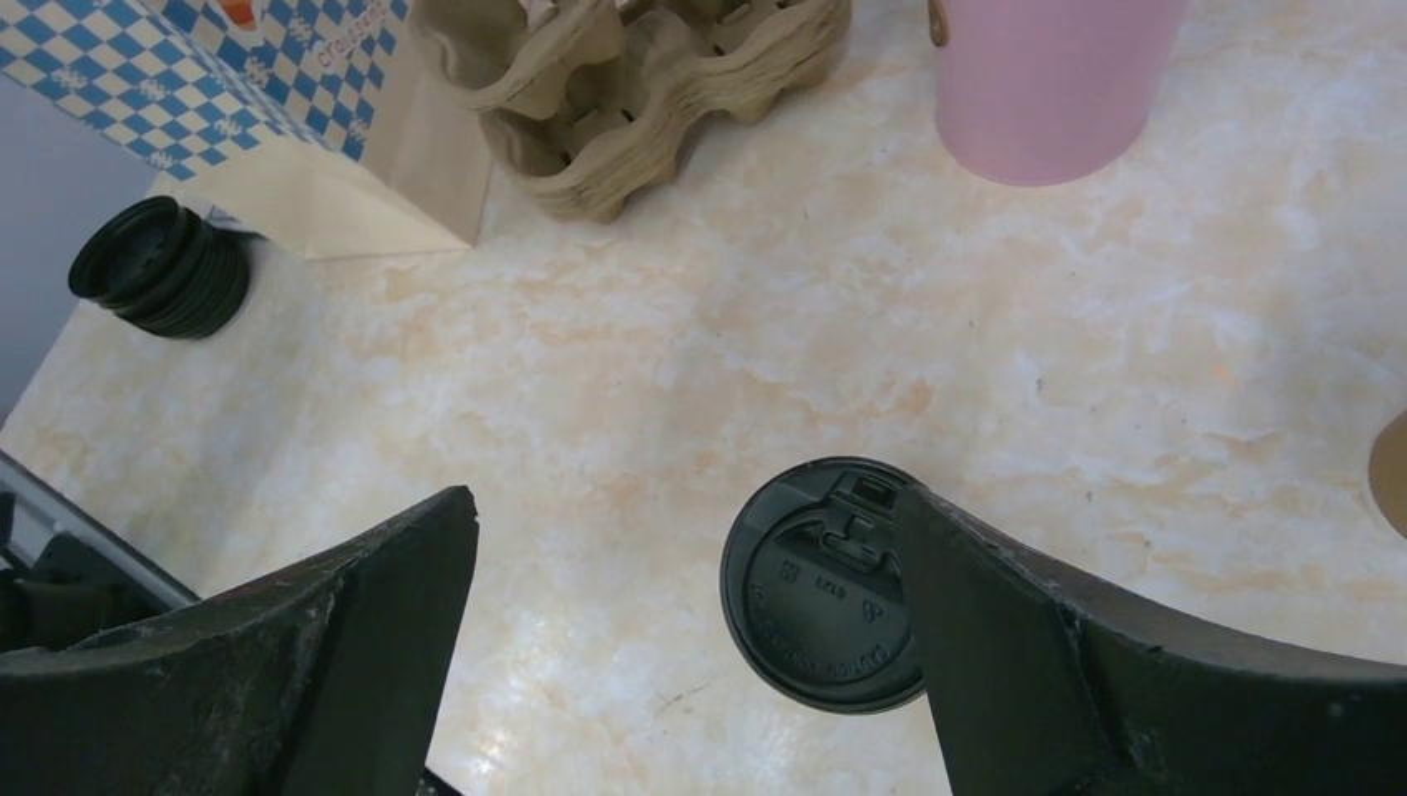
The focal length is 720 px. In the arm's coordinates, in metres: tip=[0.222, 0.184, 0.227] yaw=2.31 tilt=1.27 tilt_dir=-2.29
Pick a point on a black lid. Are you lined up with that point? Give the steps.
Black lid: at (813, 596)
Where the gripper would land if lowered vertically: (798, 578)
Offset right in the image ≈ 0.005 m
Offset up in the image ≈ -0.006 m
Image right, in the arm's axes = (cos(yaw), sin(yaw)) = (cos(2.31), sin(2.31)) = (-0.674, 0.739)
Image up, in the arm's axes = (-sin(yaw), cos(yaw)) = (-0.739, -0.674)
Move = offset right × image right + offset up × image up = 0.005 × (-0.674, 0.739) + (-0.006) × (-0.739, -0.674) = (0.001, 0.008) m
Target = tip + move = (0.222, 0.184) + (0.001, 0.008) = (0.223, 0.192) m
Length of the move = √(0.001² + 0.008²) = 0.008 m
Lined up (within 0.02 m)? 0.008 < 0.02, so yes
